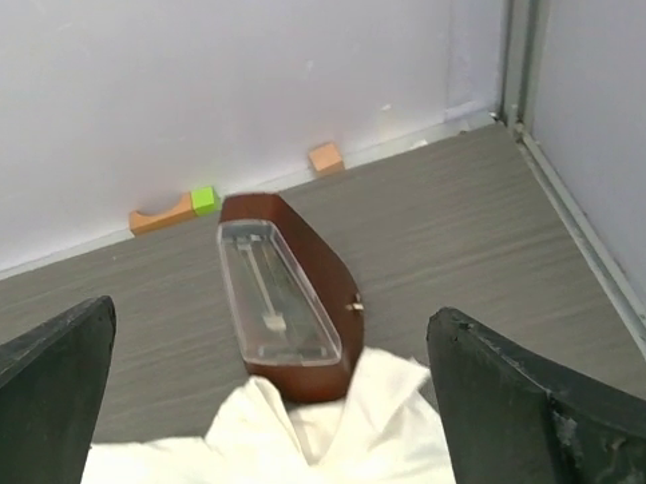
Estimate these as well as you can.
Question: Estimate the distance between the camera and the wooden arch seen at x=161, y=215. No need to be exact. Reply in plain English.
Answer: It's about 25 inches away.

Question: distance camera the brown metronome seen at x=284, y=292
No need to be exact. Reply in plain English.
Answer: It's 15 inches away.

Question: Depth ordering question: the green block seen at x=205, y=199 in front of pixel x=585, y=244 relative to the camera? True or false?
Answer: false

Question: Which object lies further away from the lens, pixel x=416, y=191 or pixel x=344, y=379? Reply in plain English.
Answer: Probably pixel x=416, y=191.

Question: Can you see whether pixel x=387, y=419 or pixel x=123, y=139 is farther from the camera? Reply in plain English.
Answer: I think pixel x=123, y=139.

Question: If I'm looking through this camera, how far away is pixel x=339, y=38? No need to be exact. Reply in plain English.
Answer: Roughly 21 inches from the viewpoint.

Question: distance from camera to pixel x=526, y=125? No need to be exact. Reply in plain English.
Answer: The camera is 24 inches from pixel x=526, y=125.

